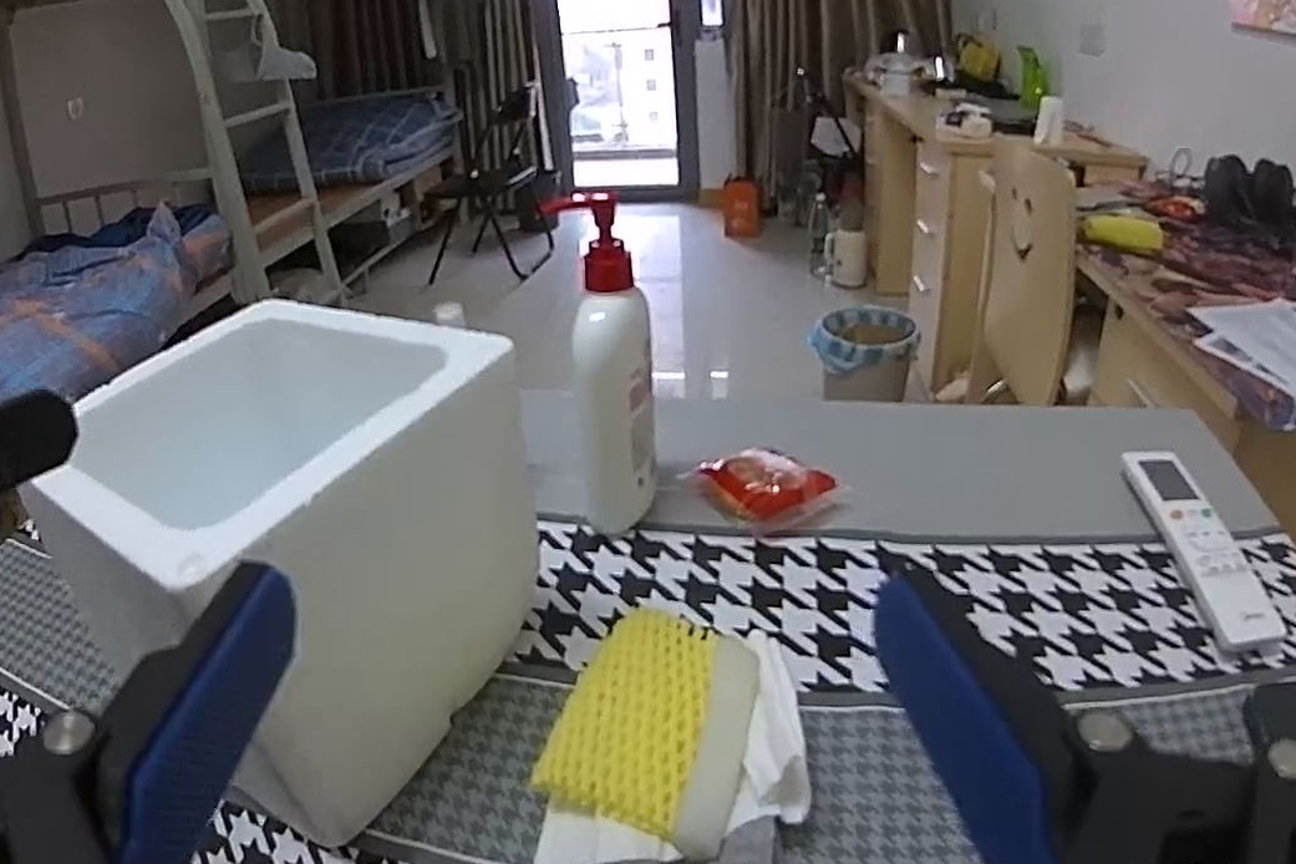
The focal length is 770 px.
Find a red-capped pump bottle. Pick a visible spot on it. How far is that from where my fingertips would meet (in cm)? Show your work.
Where the fingertips would meet: at (591, 571), depth ≈ 12.9 cm
Red-capped pump bottle: at (613, 325), depth ≈ 40.2 cm
Ahead = object depth - fingertip depth = 40.2 - 12.9 = 27.3 cm
Right of the fingertips ≈ 1.4 cm
Down from the fingertips ≈ -5.5 cm
Straight-line distance = sqrt(ahead^2 + right^2 + down^2) = sqrt(27.3^2 + 1.4^2 + (-5.5)^2) = 27.9 cm
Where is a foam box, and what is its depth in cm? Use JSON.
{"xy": [342, 448], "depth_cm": 25.4}
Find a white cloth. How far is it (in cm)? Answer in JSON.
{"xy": [578, 842], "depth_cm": 25.6}
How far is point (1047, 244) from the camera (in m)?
0.96
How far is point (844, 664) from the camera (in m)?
0.34
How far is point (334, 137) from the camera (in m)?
3.34
